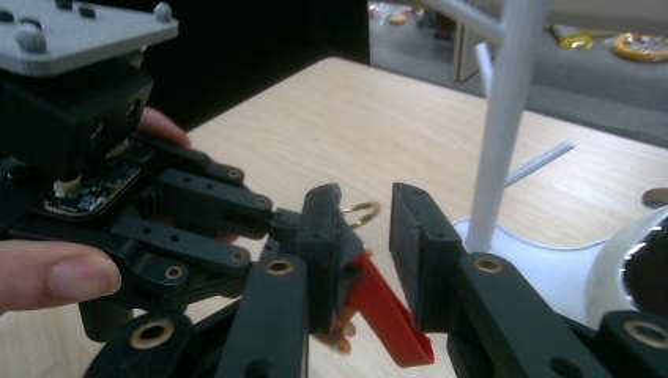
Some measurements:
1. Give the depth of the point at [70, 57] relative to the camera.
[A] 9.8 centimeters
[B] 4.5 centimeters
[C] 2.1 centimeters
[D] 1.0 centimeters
A
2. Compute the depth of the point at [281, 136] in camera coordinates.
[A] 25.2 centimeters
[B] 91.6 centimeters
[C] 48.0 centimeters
C
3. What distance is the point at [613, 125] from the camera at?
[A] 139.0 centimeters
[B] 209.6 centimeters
A
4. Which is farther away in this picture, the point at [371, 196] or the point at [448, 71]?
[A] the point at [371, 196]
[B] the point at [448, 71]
B
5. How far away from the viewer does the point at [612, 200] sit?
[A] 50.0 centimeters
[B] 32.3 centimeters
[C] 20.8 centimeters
B
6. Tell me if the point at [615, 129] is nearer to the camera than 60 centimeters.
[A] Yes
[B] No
B
